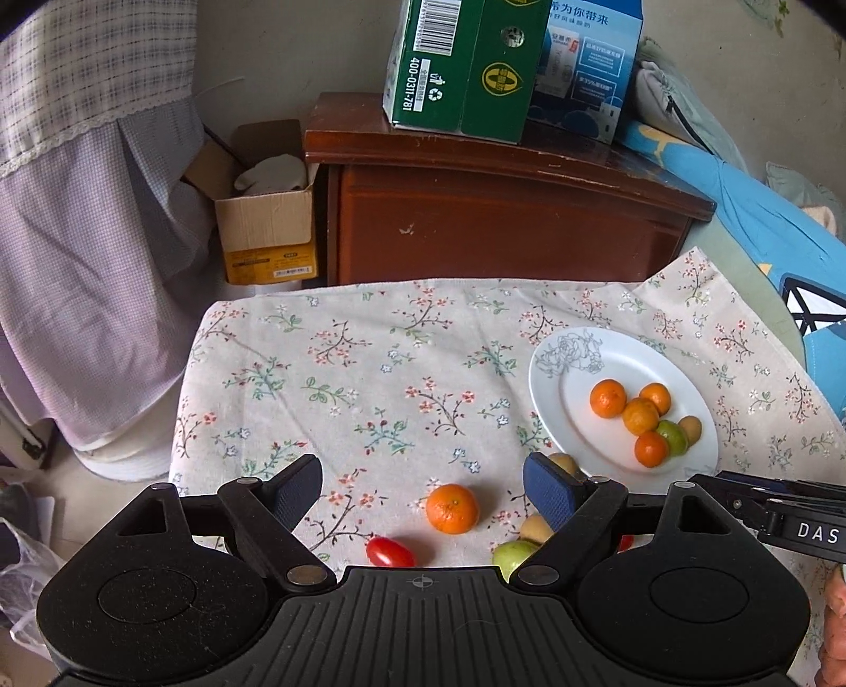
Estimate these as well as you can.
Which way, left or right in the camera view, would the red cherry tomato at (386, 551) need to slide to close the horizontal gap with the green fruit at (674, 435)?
right

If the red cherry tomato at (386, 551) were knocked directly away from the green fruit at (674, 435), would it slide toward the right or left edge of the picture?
left

